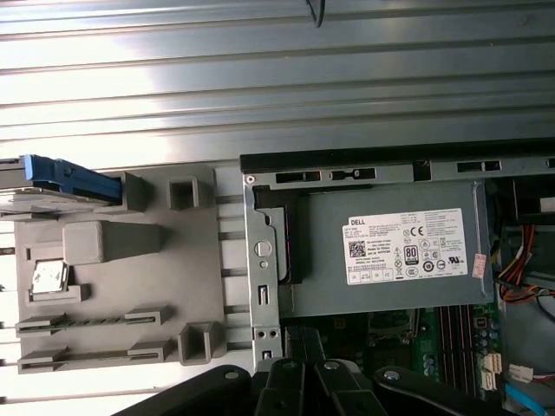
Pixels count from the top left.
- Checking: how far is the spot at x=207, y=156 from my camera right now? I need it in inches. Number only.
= 14.9
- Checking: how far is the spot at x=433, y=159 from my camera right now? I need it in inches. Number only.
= 8.2
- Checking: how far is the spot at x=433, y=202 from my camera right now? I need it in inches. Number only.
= 8.6
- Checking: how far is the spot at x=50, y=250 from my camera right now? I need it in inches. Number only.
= 14.0
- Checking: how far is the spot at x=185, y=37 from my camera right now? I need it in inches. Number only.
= 15.1
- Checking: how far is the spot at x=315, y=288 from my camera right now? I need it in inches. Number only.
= 8.4
